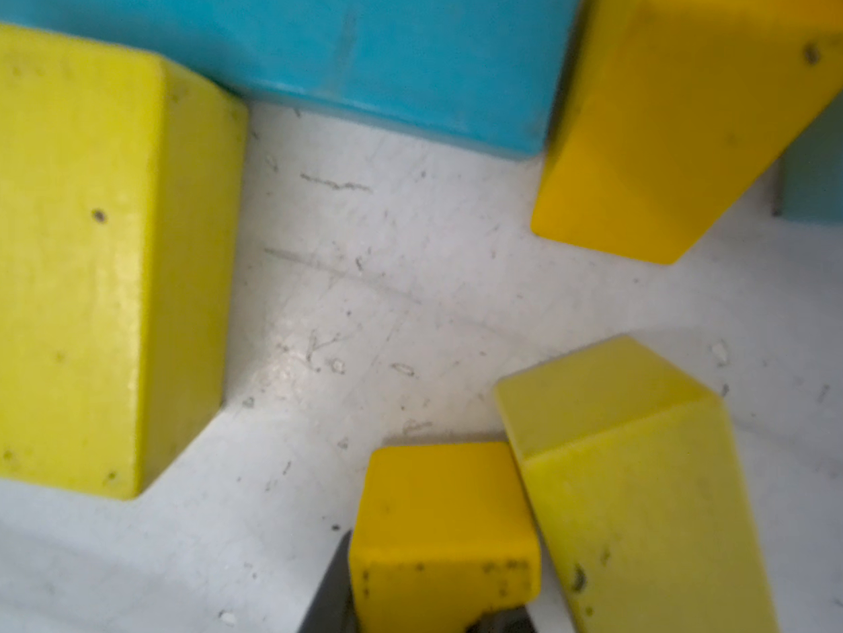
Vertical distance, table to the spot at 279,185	0 centimetres.
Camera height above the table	9 centimetres.
